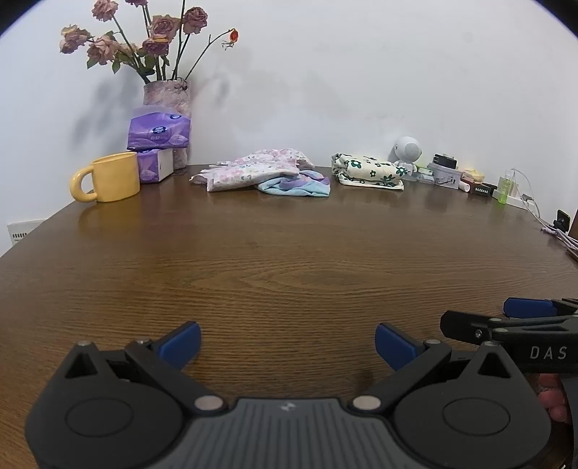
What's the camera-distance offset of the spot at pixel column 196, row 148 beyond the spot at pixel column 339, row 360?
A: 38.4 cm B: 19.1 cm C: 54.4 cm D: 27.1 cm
C
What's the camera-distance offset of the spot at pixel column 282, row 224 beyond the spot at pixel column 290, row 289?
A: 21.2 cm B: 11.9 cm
B
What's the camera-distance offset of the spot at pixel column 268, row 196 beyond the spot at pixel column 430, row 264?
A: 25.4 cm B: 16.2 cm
B
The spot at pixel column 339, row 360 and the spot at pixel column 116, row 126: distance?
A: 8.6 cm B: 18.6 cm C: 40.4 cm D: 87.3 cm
D
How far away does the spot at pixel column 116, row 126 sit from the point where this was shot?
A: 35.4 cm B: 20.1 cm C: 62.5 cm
C
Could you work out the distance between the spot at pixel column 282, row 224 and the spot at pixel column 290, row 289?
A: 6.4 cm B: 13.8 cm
B
